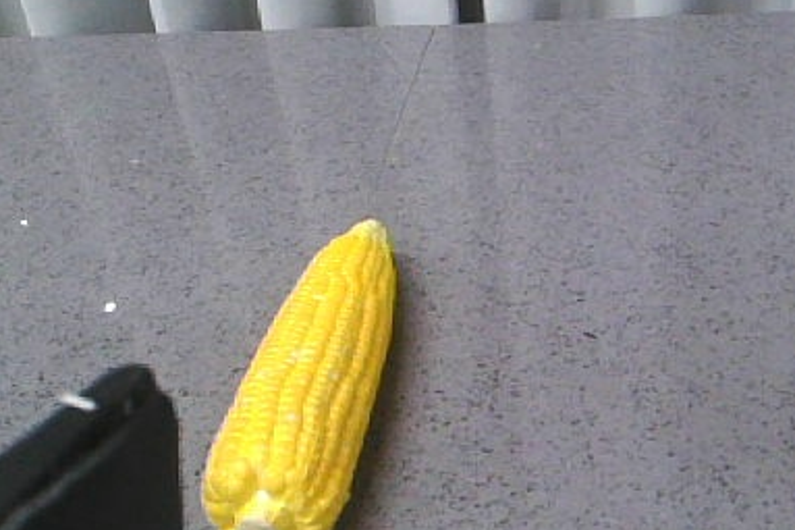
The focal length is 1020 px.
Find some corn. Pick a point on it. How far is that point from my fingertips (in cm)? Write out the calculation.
Where the fingertips would meet: at (513, 431), depth ≈ 11.7 cm
Corn: at (289, 443), depth ≈ 34.3 cm
Ahead = object depth - fingertip depth = 34.3 - 11.7 = 22.6 cm
Right of the fingertips ≈ -6.9 cm
Down from the fingertips ≈ 6.6 cm
Total distance = √(ahead² + right² + down²) = √(22.6² + (-6.9)² + 6.6²) = 24.5 cm
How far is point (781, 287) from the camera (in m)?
0.469
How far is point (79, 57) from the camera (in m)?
0.776
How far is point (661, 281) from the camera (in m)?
0.479
